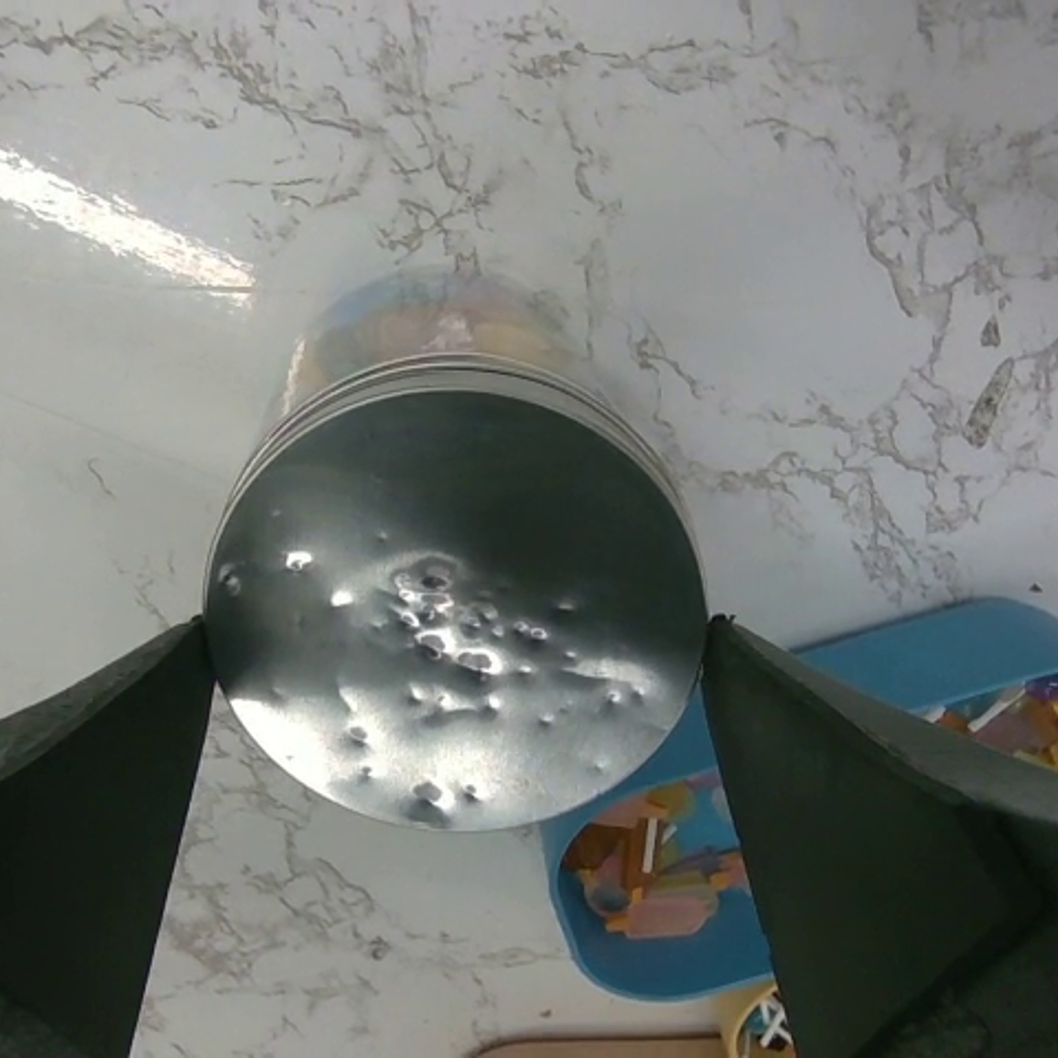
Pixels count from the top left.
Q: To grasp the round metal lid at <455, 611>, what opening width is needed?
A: 8.0 centimetres
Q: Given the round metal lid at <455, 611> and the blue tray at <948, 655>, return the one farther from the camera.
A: the blue tray
